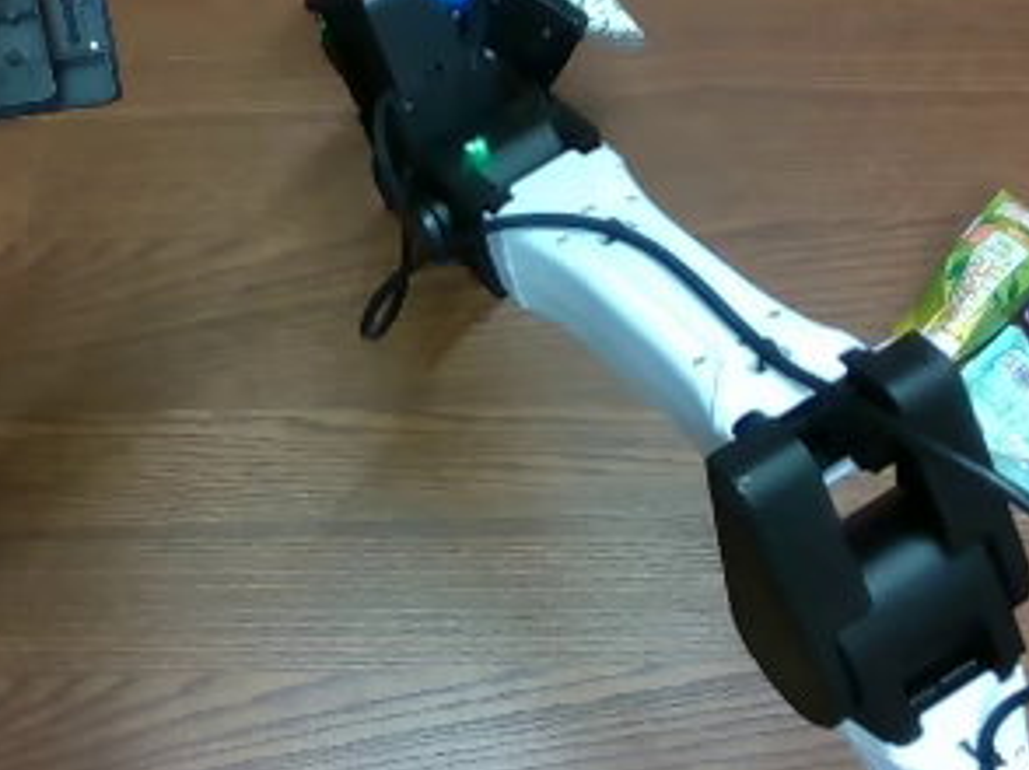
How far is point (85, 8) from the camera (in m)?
0.605
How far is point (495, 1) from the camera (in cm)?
81.4
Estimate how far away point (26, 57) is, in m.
0.587
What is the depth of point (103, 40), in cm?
60.7
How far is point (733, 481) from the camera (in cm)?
54.0
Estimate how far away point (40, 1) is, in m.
0.585
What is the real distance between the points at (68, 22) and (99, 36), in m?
0.013
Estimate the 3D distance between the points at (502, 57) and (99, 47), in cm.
26.2
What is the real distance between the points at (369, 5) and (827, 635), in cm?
33.7
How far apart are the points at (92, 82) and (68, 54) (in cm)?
1.4
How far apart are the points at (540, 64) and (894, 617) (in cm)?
37.9
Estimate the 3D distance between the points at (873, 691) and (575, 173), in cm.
24.3
